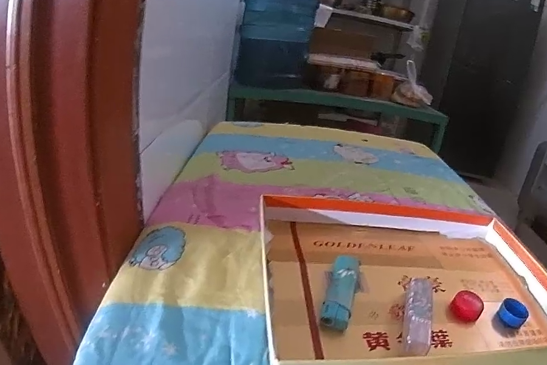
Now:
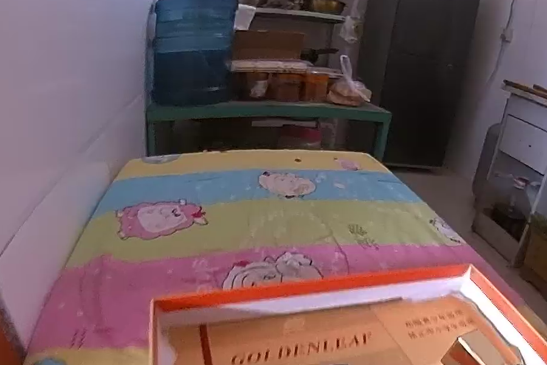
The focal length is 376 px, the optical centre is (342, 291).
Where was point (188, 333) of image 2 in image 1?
[282, 225]
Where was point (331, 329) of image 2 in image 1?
[386, 239]
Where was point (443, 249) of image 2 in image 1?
[476, 212]
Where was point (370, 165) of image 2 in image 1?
[424, 152]
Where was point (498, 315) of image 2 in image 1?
[511, 254]
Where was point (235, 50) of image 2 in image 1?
[312, 44]
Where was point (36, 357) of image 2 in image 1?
[156, 227]
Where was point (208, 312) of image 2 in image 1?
[299, 213]
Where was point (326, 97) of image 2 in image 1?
[391, 96]
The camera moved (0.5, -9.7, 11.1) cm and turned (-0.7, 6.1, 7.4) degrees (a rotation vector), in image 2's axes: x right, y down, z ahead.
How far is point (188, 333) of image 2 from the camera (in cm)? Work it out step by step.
Match in image 1: (282, 225)
Lens distortion: too large to triangulate
Depth by eye ≈ 27.7 cm
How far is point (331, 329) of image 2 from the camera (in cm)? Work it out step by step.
Match in image 1: (386, 239)
Lens distortion: small
Without the rotation = (386, 239) rotated by (0.7, -6.1, -7.4) degrees = (339, 232)
Shift in y = 232 - 329 = -97 px
Pixels from centre = 232 - 291 = -59 px
Depth = (focal length · move down - pixels from centre · move ahead) / shift = (376 · (-9.7) - (-59) · 11.1) / (-97) = (-3647.2 - (-654.9)) / (-97) = -2992.3 / (-97) = 30.8 cm
